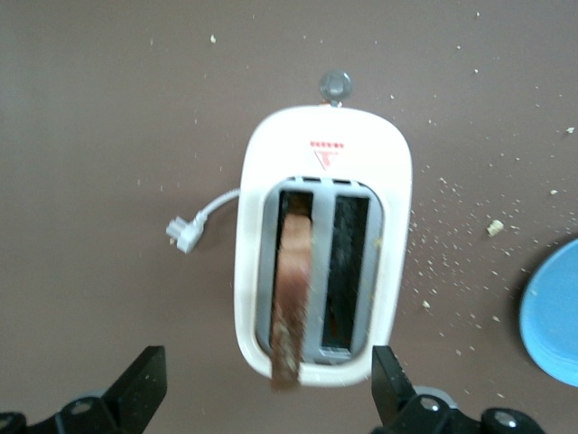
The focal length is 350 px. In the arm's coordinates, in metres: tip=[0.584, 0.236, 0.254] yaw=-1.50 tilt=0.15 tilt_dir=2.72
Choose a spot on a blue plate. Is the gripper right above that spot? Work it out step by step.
Blue plate: pixel (548, 314)
Spot straight below the gripper: (277, 320)
Gap right in the image ≈ 0.302 m
Gap up in the image ≈ -0.112 m
Image right, in the arm's axes = (cos(yaw), sin(yaw)) = (cos(-1.50), sin(-1.50)) = (0.071, -0.997)
Image up, in the arm's axes = (-sin(yaw), cos(yaw)) = (0.997, 0.071)
Move = gap right * image right + gap up * image up = 0.302 * (0.071, -0.997) + (-0.112) * (0.997, 0.071) = (-0.090, -0.309) m
Goal = tip + move = (0.584, 0.236) + (-0.090, -0.309) = (0.494, -0.073) m
Length of the move = sqrt((-0.090)^2 + (-0.309)^2) = 0.322 m
Lined up (within 0.02 m)? 0.322 >= 0.02, so no
